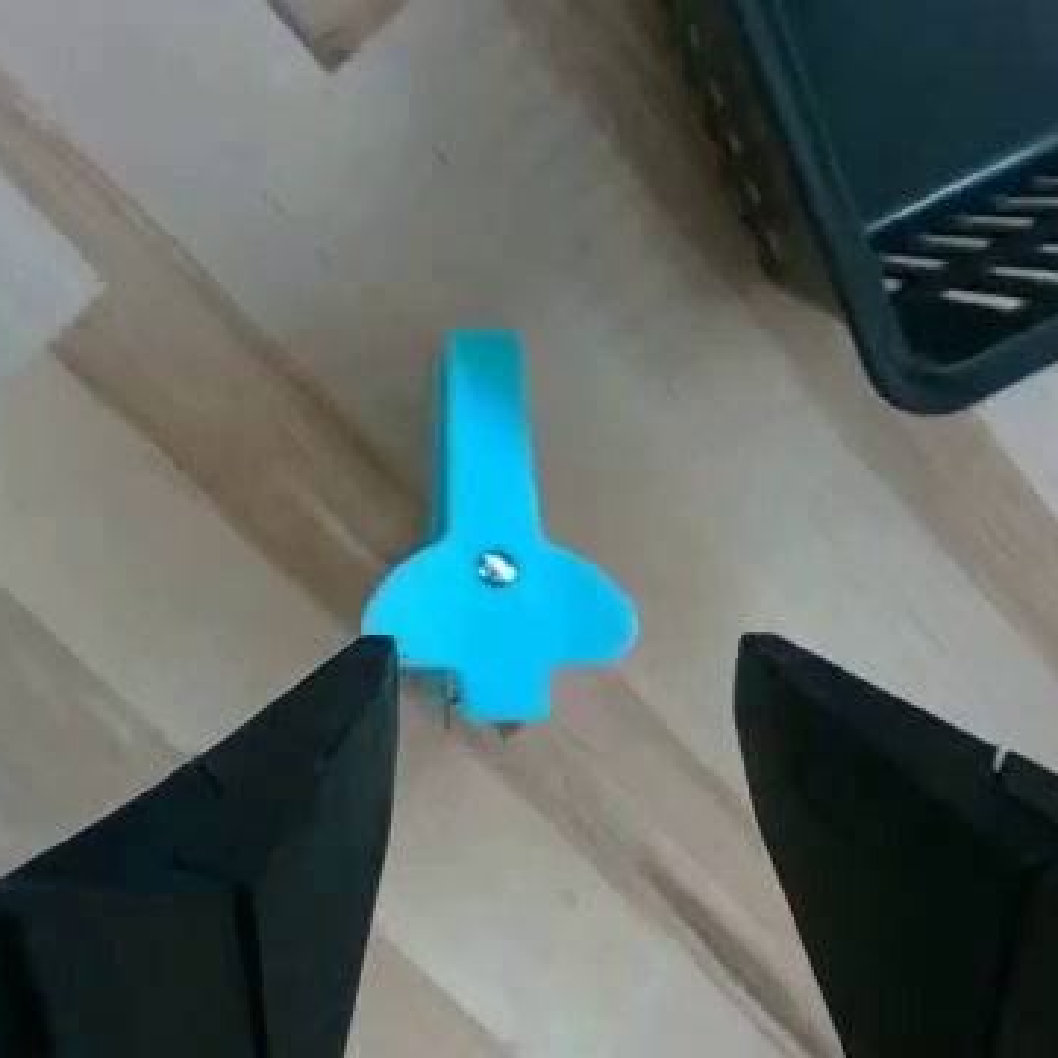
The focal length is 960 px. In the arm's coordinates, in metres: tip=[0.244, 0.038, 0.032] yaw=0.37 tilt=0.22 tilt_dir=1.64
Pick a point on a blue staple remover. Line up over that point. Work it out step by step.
Blue staple remover: at (489, 574)
Spot straight below the gripper: (564, 641)
Gap right in the image ≈ -0.010 m
Gap up in the image ≈ 0.009 m
Image right, in the arm's axes = (cos(yaw), sin(yaw)) = (cos(0.37), sin(0.37)) = (0.932, 0.362)
Image up, in the arm's axes = (-sin(yaw), cos(yaw)) = (-0.362, 0.932)
Move = gap right · image right + gap up · image up = -0.010 · (0.932, 0.362) + 0.009 · (-0.362, 0.932) = (-0.013, 0.005) m
New position = tip + move = (0.244, 0.038) + (-0.013, 0.005) = (0.231, 0.043) m
Length of the move = √((-0.013)² + 0.005²) = 0.014 m
Lined up before moving (within 0.02 m)? 0.014 < 0.02, so yes
